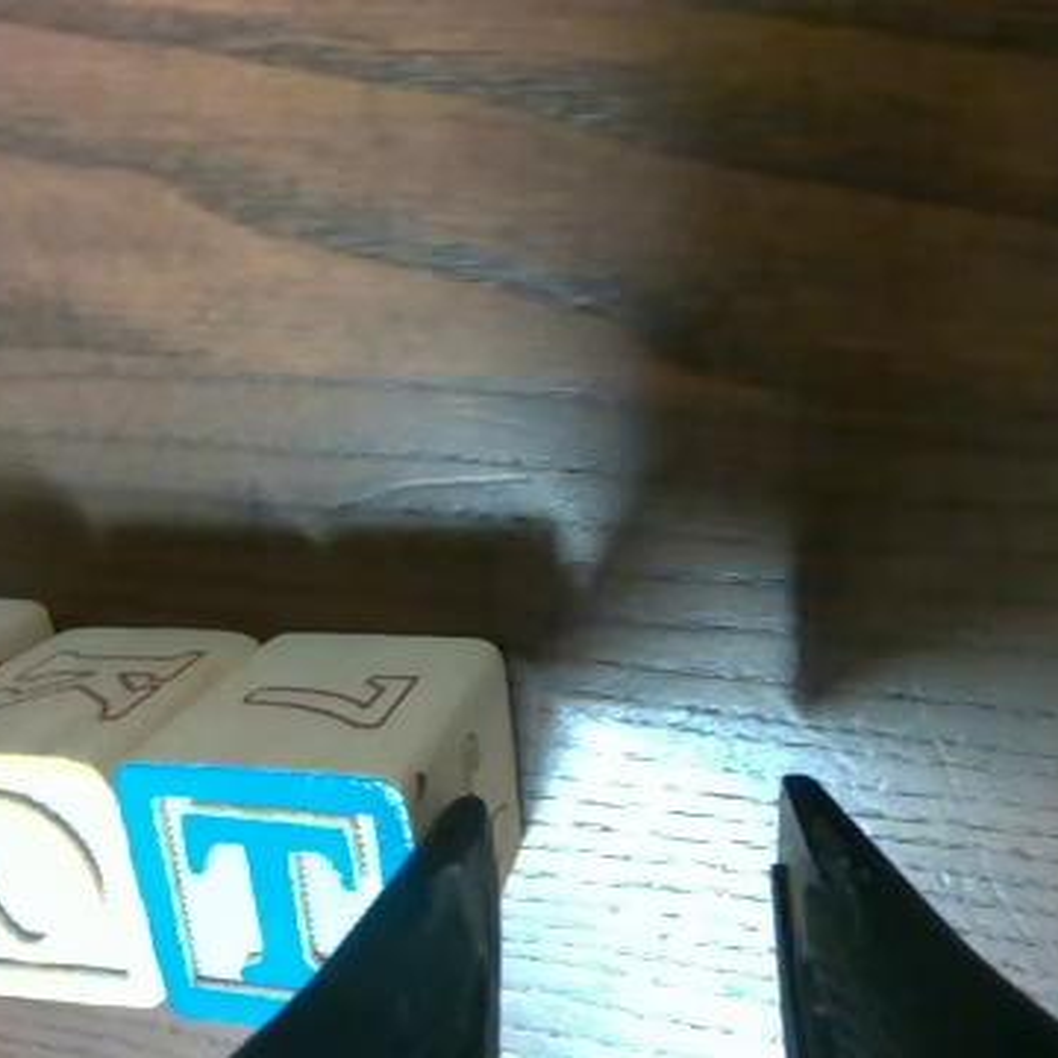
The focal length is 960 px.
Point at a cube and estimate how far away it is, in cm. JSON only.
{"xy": [298, 777], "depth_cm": 8.7}
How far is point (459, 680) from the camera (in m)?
0.103
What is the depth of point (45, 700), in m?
0.101
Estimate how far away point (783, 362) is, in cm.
9.7
